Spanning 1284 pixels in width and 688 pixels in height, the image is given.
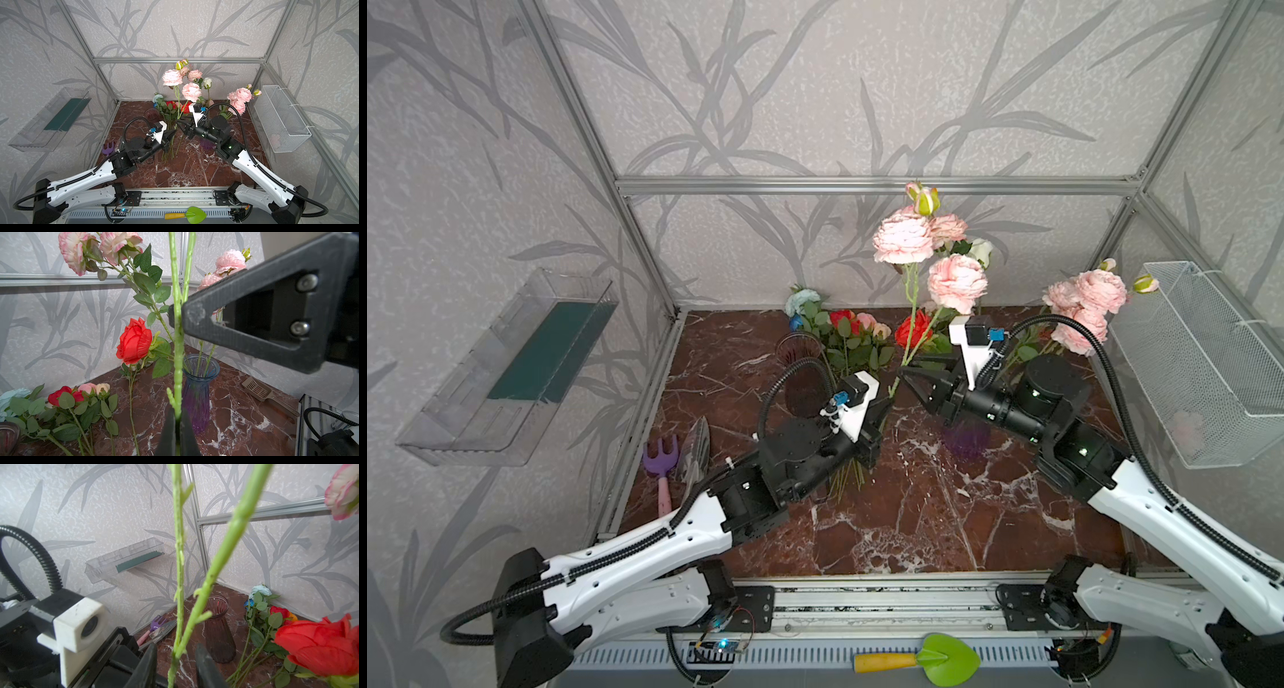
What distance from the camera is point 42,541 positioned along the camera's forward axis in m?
0.501

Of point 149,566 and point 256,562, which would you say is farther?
point 149,566

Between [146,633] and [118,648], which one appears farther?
[146,633]

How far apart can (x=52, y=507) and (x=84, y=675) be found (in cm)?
63.1

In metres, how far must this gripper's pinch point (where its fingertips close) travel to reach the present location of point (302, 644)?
0.151

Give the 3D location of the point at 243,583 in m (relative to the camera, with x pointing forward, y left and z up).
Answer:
(0.717, -0.391, -0.032)

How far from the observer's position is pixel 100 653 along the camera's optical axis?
148mm

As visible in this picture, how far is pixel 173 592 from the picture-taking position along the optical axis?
33.87 inches

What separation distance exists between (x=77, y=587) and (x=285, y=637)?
2.426 feet

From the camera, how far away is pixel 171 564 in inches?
31.72

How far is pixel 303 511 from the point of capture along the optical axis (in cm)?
37.3

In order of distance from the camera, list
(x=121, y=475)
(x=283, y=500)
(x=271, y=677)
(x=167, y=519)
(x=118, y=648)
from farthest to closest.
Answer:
(x=167, y=519) → (x=121, y=475) → (x=283, y=500) → (x=271, y=677) → (x=118, y=648)

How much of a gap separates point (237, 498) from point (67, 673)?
704 millimetres

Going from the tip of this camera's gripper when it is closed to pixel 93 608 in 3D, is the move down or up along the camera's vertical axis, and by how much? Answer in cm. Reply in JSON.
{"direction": "up", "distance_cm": 2.5}

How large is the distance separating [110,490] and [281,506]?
67.0cm

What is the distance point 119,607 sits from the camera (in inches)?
28.09

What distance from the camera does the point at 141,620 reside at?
79.8 cm

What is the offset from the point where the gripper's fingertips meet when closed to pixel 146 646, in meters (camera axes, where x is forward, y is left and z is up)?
(0.485, 0.125, -0.249)

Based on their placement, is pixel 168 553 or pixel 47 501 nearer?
pixel 47 501

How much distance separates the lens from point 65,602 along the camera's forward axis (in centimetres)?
10.3

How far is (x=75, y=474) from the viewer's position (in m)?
0.499

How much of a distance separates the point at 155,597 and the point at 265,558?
61.7cm

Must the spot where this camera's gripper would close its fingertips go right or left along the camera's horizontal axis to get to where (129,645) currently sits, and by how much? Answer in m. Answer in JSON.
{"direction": "left", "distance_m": 0.066}

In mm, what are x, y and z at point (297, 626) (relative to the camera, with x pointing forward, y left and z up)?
(149, -145, -54)

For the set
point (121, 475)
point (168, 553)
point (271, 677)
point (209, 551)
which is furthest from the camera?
point (209, 551)

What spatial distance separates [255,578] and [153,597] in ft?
1.898

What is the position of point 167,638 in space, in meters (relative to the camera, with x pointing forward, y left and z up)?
(0.596, 0.032, -0.272)
